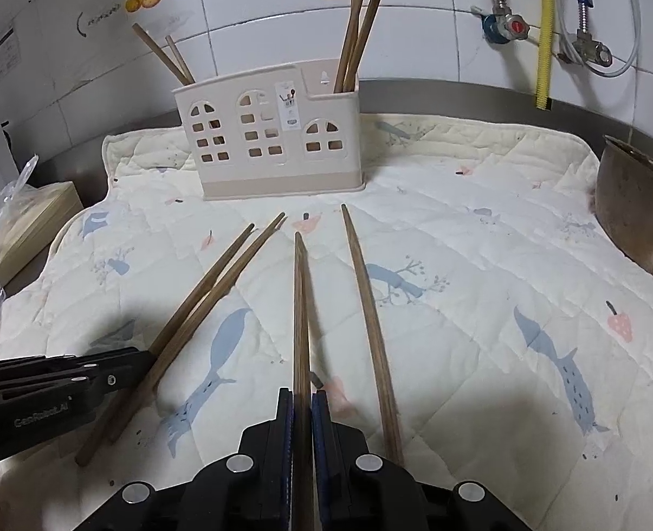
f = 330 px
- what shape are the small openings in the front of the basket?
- they're arched, window-like openings divided into small panes.
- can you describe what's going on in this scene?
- a robot's black gripper is reaching over a quilted, printed cloth with several thin brown sticks that look like chopsticks lying on it. a plastic basket with more sticks in it stands at the back against a white tiled wall. another black gripper is partly visible on the left, and a metal pot sits at the right edge.
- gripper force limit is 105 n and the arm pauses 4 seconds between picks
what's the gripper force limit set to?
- 105 n
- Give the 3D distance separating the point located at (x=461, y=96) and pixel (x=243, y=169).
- 29.6 cm
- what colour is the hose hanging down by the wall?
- yellow
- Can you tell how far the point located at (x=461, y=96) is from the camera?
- 37.5 cm
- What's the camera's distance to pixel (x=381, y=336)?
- 18.1 cm
